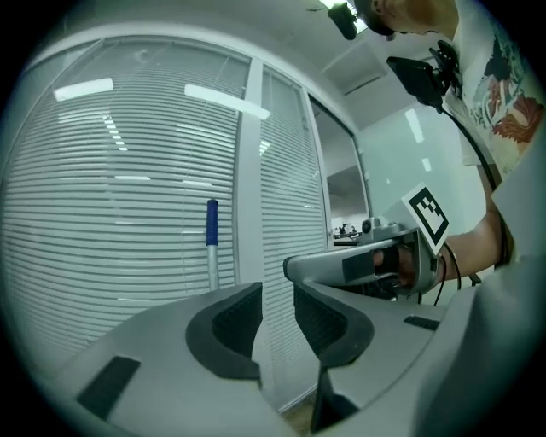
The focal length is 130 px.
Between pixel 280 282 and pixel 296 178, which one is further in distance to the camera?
pixel 296 178

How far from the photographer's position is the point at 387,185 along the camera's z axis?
1.129 meters

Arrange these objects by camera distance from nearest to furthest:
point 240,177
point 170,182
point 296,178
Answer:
point 170,182 < point 240,177 < point 296,178

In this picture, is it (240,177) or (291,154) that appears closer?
(240,177)

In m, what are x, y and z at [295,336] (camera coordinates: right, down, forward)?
(0.093, 0.553, 0.469)

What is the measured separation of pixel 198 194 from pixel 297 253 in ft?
1.472

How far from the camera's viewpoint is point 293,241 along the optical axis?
0.548m

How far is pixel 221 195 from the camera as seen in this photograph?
402 millimetres

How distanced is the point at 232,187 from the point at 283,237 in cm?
27.6

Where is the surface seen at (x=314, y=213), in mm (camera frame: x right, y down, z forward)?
(203, -22, 658)

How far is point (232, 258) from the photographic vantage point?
1.282ft

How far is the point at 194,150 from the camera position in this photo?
1.198 feet

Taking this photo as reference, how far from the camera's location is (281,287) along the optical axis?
1.558ft

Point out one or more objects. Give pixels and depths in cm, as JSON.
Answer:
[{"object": "handle", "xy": [212, 247], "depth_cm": 28.8}]

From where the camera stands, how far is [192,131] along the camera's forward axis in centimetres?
36.5

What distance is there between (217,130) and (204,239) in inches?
16.24

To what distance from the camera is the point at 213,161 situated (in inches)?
15.78

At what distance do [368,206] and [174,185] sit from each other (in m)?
1.714
